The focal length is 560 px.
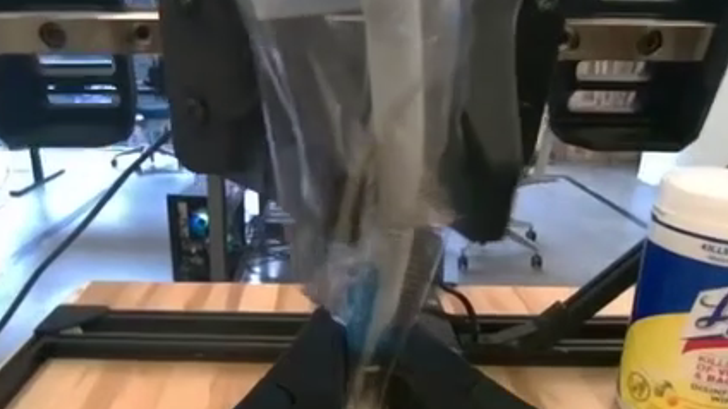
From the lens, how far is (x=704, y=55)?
14.6cm

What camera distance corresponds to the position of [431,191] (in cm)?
7.7

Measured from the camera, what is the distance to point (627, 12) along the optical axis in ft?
0.485

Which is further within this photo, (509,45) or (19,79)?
(19,79)

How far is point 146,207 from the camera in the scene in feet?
12.311

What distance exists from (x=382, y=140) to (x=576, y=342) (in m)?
0.571

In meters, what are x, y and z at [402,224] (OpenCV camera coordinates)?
(0.005, 0.003, 0.078)

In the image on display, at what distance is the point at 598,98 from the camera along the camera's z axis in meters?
0.161

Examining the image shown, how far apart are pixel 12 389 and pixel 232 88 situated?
50.7 cm

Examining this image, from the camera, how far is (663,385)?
0.461m

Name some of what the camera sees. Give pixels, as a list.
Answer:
- clear wrapper [382, 169]

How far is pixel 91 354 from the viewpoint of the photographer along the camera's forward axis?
1.789ft

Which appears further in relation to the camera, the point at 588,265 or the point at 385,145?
the point at 588,265

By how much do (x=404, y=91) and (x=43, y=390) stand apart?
0.550m

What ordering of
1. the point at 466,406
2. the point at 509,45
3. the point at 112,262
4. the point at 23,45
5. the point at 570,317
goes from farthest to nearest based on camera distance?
1. the point at 112,262
2. the point at 570,317
3. the point at 23,45
4. the point at 509,45
5. the point at 466,406

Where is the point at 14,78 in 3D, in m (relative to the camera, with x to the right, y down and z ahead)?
(-0.087, -0.032, 0.131)

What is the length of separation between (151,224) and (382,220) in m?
3.604

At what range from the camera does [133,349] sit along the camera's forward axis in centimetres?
54.9
